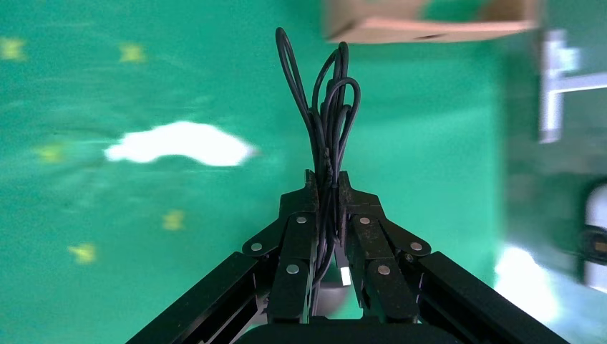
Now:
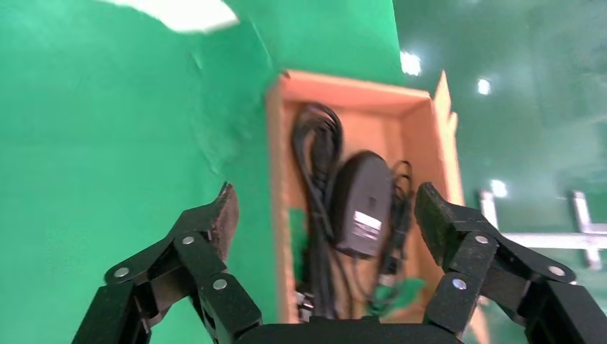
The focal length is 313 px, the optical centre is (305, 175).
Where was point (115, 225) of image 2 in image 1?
out of view
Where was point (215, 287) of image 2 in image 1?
on the gripper
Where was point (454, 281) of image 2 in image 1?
on the gripper
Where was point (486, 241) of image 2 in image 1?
on the gripper
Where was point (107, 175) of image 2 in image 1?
out of view
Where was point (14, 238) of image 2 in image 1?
out of view
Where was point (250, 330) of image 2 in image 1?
on the gripper
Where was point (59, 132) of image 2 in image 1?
out of view
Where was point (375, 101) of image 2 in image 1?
out of view
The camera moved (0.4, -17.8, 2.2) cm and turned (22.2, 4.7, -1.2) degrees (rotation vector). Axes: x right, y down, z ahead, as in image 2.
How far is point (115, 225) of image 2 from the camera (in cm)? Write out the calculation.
In image 1: out of view, so can't triangulate
Estimated depth ≈ 23.8 cm
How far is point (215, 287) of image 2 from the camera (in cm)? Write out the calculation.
In image 1: it moves with the camera, so can't triangulate
Estimated depth ≈ 8.2 cm
